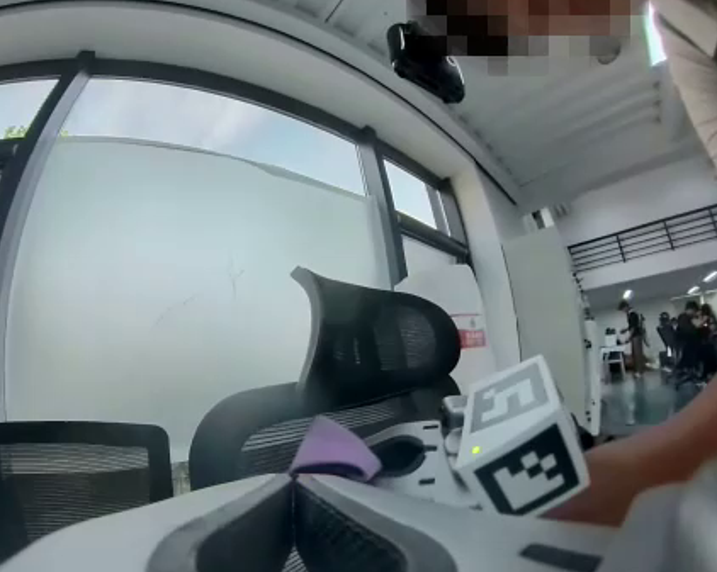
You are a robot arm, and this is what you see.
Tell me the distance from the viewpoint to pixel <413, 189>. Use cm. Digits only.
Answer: 213.8
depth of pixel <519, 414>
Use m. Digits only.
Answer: 0.139
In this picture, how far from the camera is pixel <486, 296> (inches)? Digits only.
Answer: 78.2
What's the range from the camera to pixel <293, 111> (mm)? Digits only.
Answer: 1428
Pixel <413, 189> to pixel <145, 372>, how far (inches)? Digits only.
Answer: 85.5
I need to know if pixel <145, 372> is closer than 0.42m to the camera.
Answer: No.
